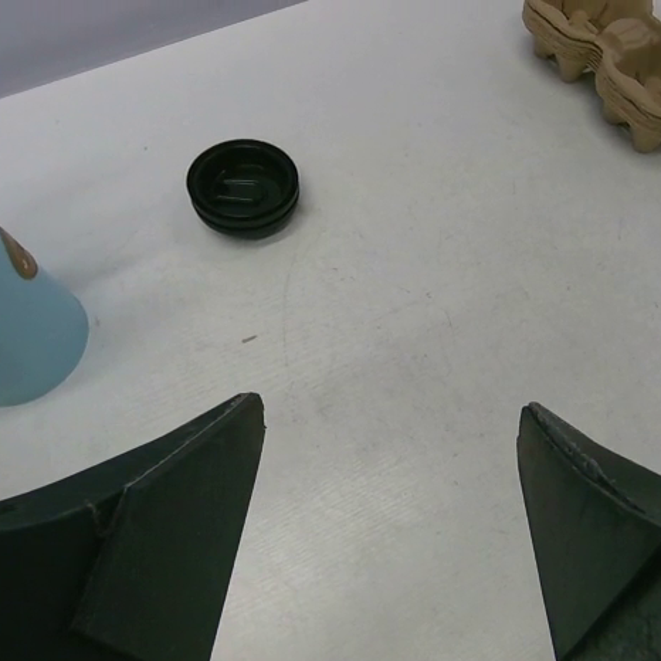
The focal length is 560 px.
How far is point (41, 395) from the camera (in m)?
0.414
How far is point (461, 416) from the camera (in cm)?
41.3
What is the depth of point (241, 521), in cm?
13.4
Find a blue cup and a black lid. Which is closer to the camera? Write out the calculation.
Blue cup: at (20, 322), depth ≈ 36.5 cm
Black lid: at (244, 180), depth ≈ 47.5 cm
Depths: 36.5 < 47.5
Closer: blue cup
